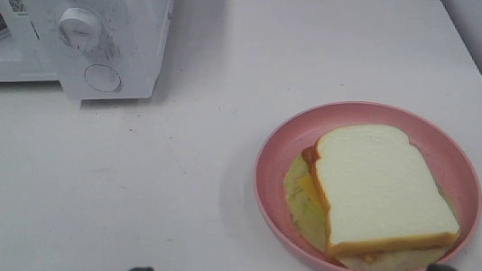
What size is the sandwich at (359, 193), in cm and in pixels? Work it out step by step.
Real size: about 14.2 cm
Endpoints: (327, 133), (402, 270)
Size in pixels = sqrt((402 - 327)^2 + (270 - 133)^2) = 156 px
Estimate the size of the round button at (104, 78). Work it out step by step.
Real size: about 3.6 cm
Endpoints: (85, 78), (120, 78)
Size in pixels = 120 - 85 = 35 px
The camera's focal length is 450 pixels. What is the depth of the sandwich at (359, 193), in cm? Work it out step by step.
Depth = focal length * real size / size in pixels = 450 * 14.2 / 156 = 41.0 cm
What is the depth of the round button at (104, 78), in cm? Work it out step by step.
Depth = focal length * real size / size in pixels = 450 * 3.6 / 35 = 46.3 cm
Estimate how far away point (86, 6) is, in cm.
42.1
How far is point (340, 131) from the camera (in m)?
0.43
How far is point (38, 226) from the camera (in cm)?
42.0
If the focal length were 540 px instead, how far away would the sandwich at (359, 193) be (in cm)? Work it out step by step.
Depth = focal length * real size / size in pixels = 540 * 14.2 / 156 = 49.2 cm
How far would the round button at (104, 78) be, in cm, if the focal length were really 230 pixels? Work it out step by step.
Depth = focal length * real size / size in pixels = 230 * 3.6 / 35 = 23.7 cm
